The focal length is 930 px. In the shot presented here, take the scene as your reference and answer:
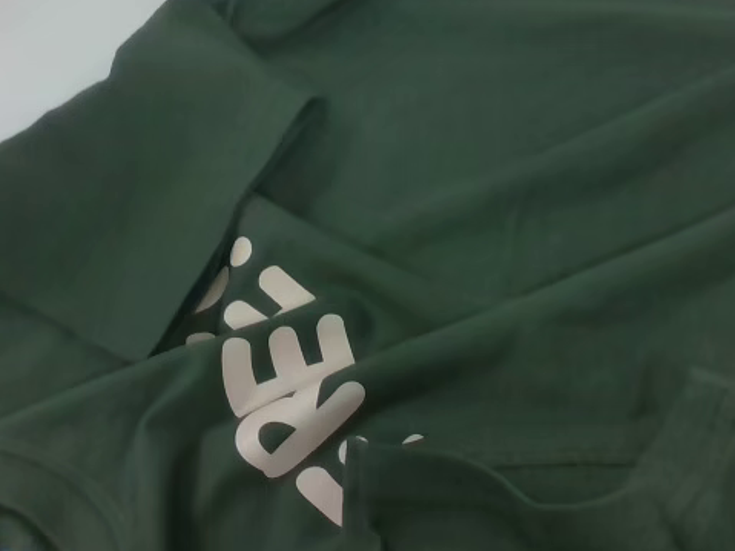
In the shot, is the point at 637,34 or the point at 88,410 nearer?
the point at 88,410

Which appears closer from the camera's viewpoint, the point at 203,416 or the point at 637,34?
the point at 203,416

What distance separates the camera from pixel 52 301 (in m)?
0.41

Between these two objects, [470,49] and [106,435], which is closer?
[106,435]

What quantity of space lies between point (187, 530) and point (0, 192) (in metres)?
0.21

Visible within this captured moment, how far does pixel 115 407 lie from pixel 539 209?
196 millimetres

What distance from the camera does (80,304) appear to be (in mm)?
411

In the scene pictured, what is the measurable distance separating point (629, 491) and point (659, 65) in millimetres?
219

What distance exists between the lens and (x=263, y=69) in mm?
465

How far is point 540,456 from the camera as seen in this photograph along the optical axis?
0.34 m

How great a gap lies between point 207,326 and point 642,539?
0.19m

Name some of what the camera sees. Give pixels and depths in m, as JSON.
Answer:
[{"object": "folded sleeve", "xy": [171, 191], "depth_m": 0.437}, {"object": "lettering", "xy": [293, 389], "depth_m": 0.370}]

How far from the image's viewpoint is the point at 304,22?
49.0 cm

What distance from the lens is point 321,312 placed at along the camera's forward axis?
1.273ft

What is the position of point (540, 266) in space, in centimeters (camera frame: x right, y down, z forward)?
(7.2, -0.4, 38.9)

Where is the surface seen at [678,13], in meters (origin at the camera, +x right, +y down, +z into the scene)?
(0.152, -0.128, 0.461)

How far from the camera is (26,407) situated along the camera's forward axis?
378 millimetres

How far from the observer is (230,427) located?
36.6 cm
